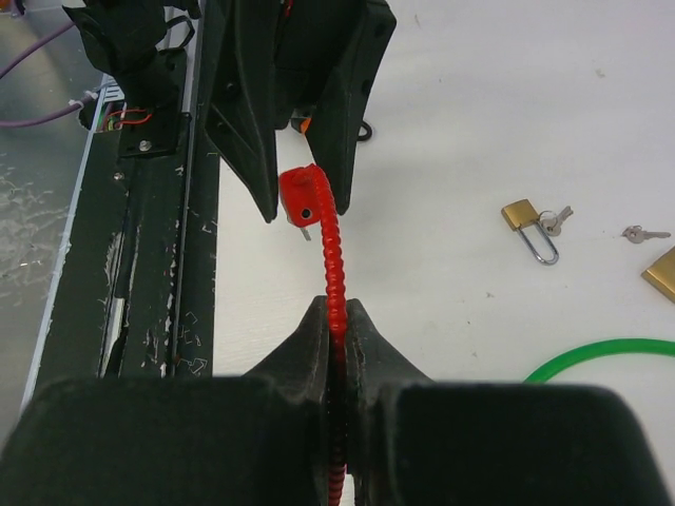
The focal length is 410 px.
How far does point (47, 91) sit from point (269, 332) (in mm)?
490

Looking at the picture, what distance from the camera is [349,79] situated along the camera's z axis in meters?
0.244

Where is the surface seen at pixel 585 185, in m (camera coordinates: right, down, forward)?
(0.268, -0.080, 0.448)

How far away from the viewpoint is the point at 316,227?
1.450ft

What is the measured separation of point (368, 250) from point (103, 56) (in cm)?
35.2

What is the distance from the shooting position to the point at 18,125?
53.8 cm

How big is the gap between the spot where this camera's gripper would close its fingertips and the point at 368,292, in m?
0.255

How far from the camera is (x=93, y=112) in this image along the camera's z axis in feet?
1.790

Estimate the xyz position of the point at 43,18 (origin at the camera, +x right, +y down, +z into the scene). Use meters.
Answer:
(-0.477, -0.384, 0.656)

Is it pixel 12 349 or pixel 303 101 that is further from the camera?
pixel 12 349

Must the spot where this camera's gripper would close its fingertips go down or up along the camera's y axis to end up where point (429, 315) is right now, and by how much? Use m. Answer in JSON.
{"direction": "down", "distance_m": 0.036}

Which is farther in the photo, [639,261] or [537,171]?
[537,171]

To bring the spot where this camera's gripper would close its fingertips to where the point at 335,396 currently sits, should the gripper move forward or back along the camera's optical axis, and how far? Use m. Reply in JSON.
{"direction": "back", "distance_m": 0.038}

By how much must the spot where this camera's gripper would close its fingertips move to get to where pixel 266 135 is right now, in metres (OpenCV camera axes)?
(-0.041, -0.086, 0.079)

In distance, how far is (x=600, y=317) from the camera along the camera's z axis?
1.238 ft

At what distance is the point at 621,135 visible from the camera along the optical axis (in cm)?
47.9

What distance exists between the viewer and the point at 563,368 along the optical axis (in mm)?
351

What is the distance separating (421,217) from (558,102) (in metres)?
0.249

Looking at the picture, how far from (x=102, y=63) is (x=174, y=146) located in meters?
0.111

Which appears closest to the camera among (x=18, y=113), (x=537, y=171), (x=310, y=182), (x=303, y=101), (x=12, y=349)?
(x=310, y=182)

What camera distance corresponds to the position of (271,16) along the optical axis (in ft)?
0.666

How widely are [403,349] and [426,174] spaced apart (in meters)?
0.204

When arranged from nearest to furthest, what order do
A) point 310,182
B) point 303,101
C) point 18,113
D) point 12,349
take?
point 310,182
point 303,101
point 12,349
point 18,113

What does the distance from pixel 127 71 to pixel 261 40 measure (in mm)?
354

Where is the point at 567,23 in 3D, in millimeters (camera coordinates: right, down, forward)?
(322, -333, 580)

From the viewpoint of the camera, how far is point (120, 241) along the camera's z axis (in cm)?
44.4
